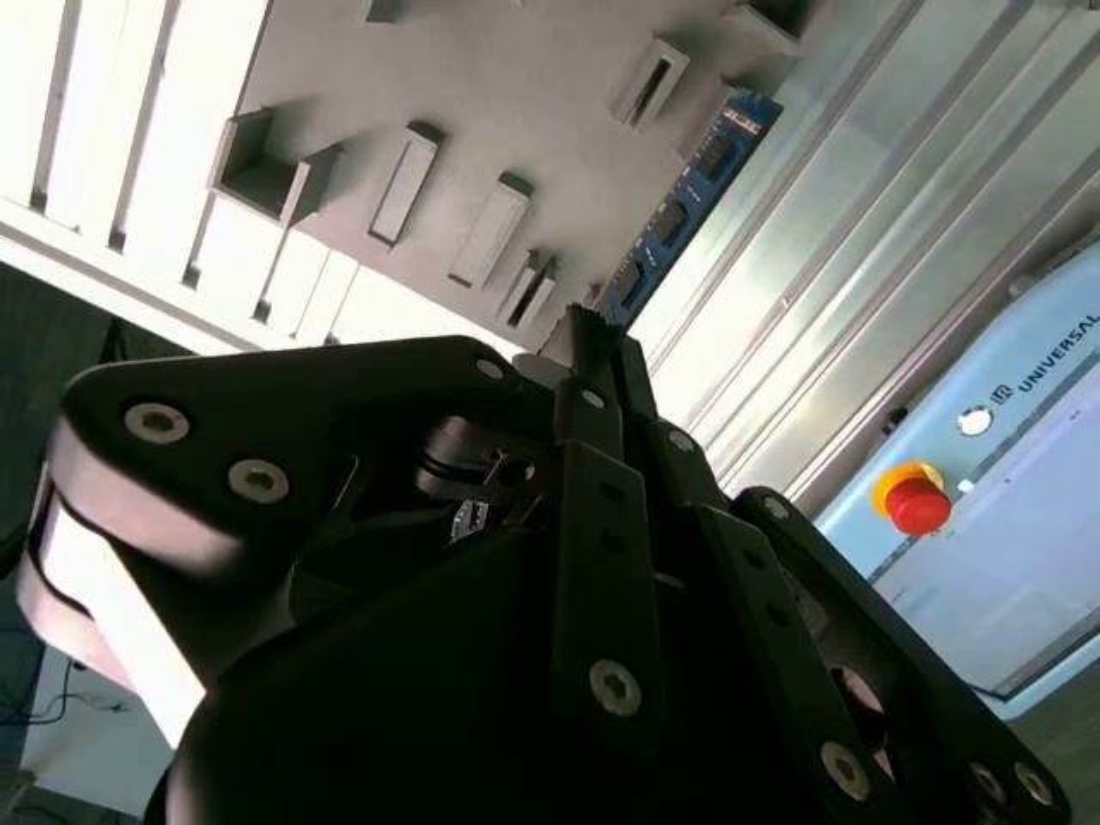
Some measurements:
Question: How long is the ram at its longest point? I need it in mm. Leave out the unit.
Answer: 59

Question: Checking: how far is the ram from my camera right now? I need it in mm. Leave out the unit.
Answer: 156

